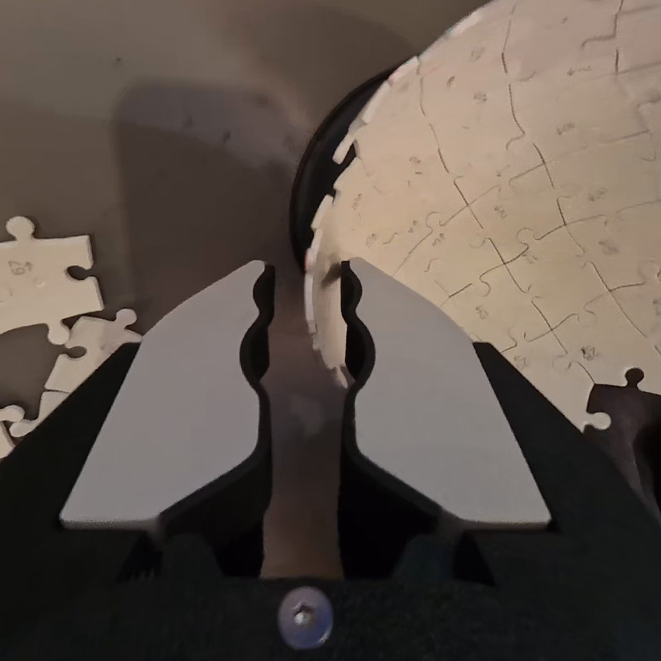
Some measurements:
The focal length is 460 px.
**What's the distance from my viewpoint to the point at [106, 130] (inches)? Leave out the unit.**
4.4

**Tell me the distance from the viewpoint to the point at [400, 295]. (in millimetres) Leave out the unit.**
109

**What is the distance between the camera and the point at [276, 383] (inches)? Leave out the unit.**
7.3

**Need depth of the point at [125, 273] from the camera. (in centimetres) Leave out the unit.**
13.4

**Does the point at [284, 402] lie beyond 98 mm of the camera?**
Yes.

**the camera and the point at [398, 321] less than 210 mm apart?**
Yes.

